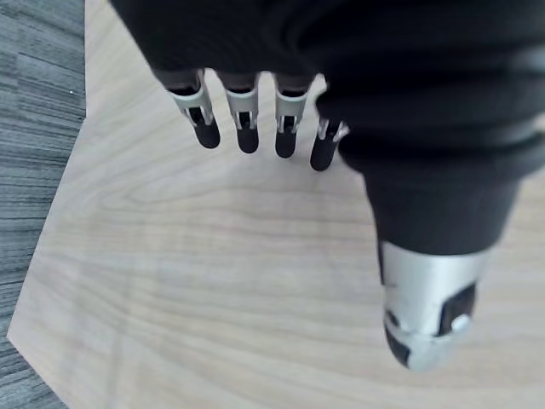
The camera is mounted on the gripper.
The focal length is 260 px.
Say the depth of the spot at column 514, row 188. 4.5 cm or so.
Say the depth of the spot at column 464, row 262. 4.9 cm or so.
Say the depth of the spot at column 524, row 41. 2.9 cm or so.
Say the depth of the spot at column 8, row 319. 51.5 cm or so.
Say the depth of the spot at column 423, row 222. 4.7 cm or so.
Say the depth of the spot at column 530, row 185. 9.8 cm or so.
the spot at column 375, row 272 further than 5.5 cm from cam yes
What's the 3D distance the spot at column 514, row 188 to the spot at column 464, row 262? I get 1.6 cm.
